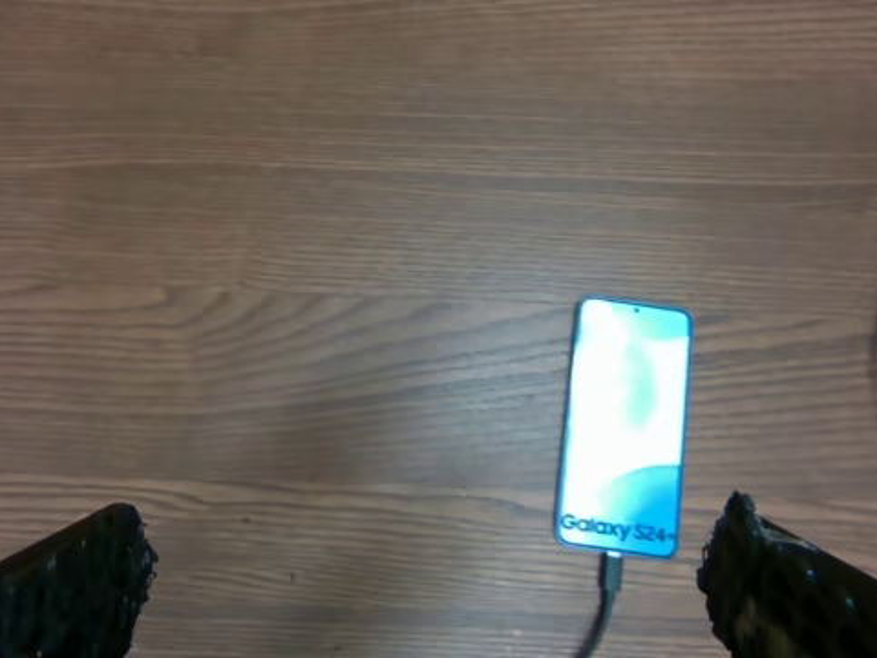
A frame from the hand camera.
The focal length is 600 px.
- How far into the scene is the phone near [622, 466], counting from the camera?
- 14.6 in
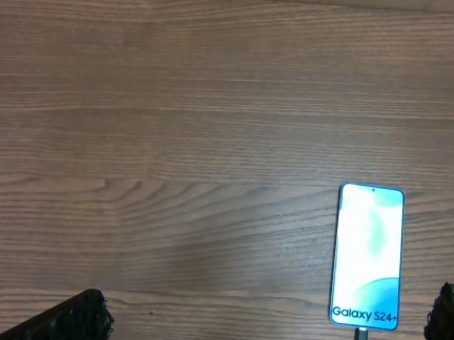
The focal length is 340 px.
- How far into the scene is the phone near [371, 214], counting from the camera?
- 15.5 in
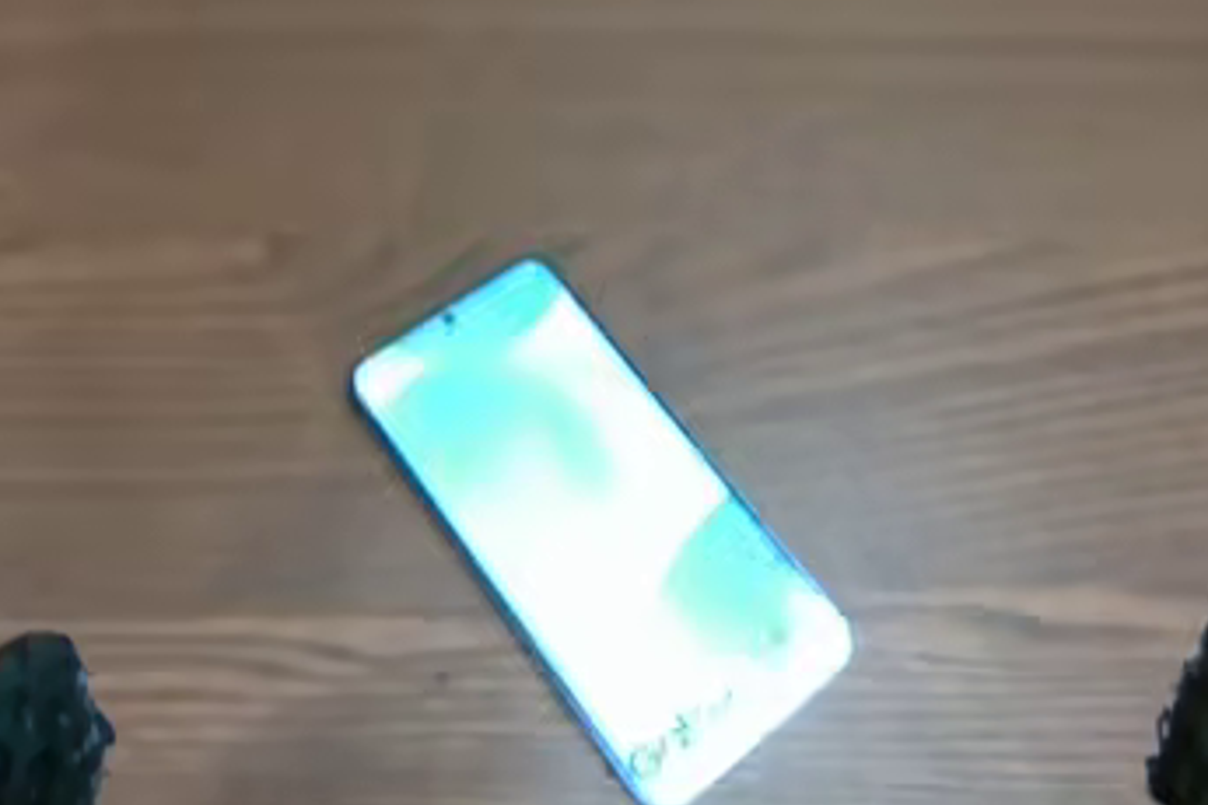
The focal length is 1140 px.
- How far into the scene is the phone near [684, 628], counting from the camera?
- 12.8 in
